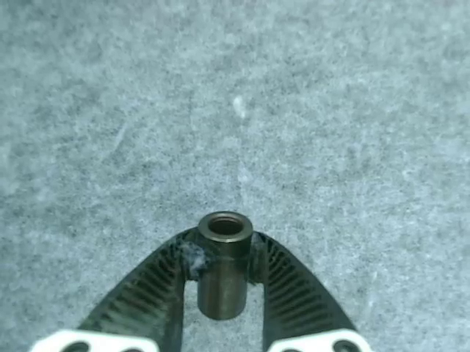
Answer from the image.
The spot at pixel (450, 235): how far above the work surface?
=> Its height is 0.0 in.
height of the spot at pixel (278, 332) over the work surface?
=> It's 2.7 in up.
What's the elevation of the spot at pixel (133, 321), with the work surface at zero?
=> It's 2.8 in up.
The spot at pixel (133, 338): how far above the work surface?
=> It's 3.0 in up.
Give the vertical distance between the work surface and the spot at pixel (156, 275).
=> Its height is 2.1 in.
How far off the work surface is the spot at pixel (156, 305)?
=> It's 2.5 in up.
